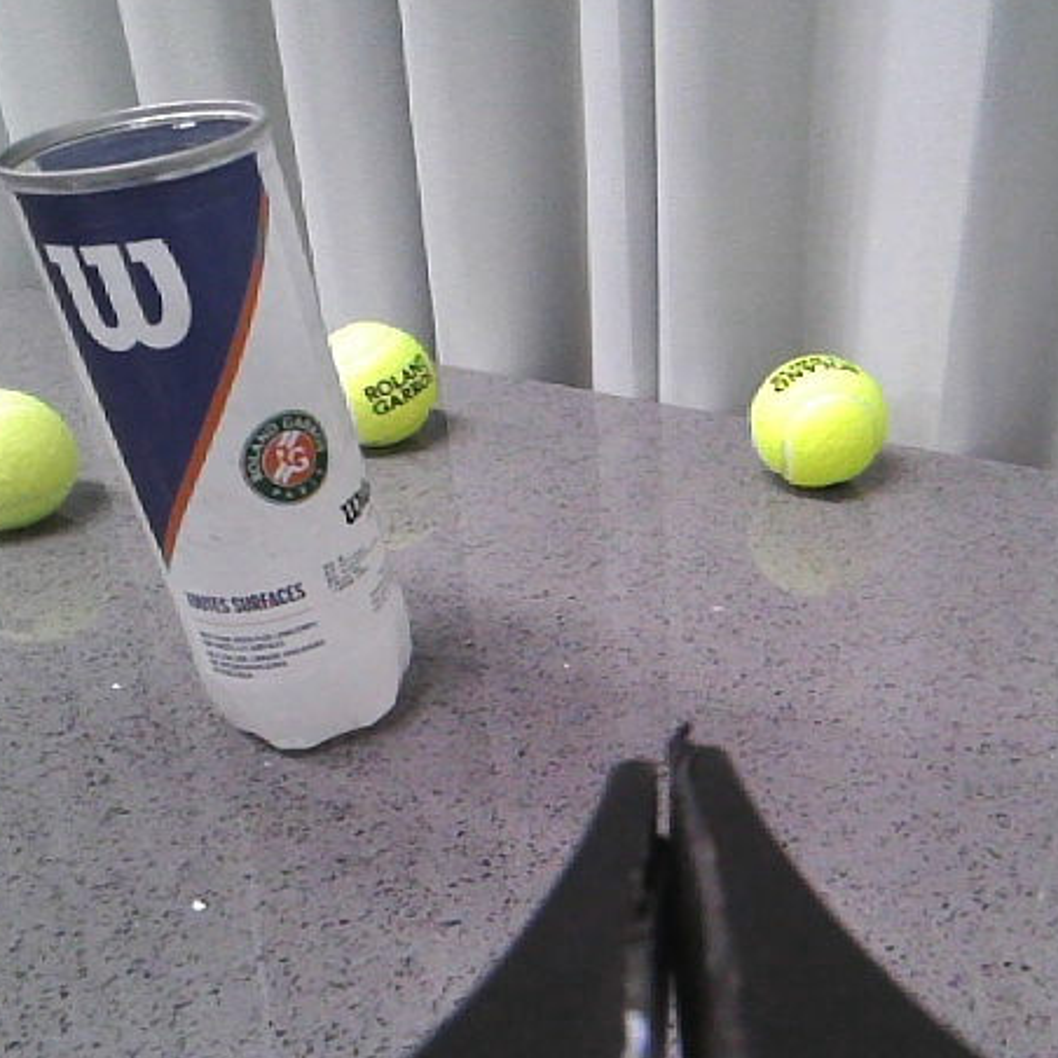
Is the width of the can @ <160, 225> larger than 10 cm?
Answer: no
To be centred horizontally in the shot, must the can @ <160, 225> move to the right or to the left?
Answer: right
